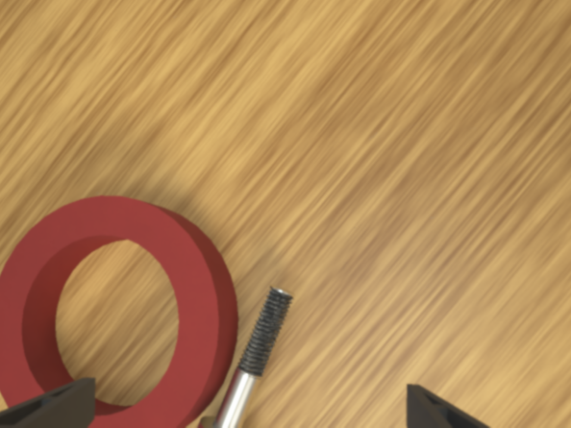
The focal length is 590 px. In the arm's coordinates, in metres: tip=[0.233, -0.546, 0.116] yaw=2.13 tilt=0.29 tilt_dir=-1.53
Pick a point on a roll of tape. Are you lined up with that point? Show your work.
Roll of tape: pixel (45, 280)
Where the gripper would land: (332, 356)
Error right in the image ≈ -0.132 m
Error up in the image ≈ 0.029 m
Image right, in the arm's axes = (cos(yaw), sin(yaw)) = (cos(2.13), sin(2.13)) = (-0.531, 0.848)
Image up, in the arm's axes = (-sin(yaw), cos(yaw)) = (-0.848, -0.531)
Move = error right × image right + error up × image up = -0.132 × (-0.531, 0.848) + 0.029 × (-0.848, -0.531) = (0.045, -0.127) m
New position = tip + move = (0.233, -0.546) + (0.045, -0.127) = (0.278, -0.673) m
Length of the move = √(0.045² + (-0.127)²) = 0.135 m
Lined up (within 0.02 m)? 0.135 ≥ 0.02, so no
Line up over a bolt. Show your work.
Bolt: pixel (252, 362)
Where the gripper would land: (332, 356)
Error right in the image ≈ -0.031 m
Error up in the image ≈ -0.002 m
Image right, in the arm's axes = (cos(yaw), sin(yaw)) = (cos(2.13), sin(2.13)) = (-0.531, 0.848)
Image up, in the arm's axes = (-sin(yaw), cos(yaw)) = (-0.848, -0.531)
Move = error right × image right + error up × image up = -0.031 × (-0.531, 0.848) + (-0.002) × (-0.848, -0.531) = (0.018, -0.025) m
New position = tip + move = (0.233, -0.546) + (0.018, -0.025) = (0.251, -0.571) m
Length of the move = √(0.018² + (-0.025)²) = 0.031 m
Lined up to begin with (within 0.02 m)? 0.031 ≥ 0.02, so no
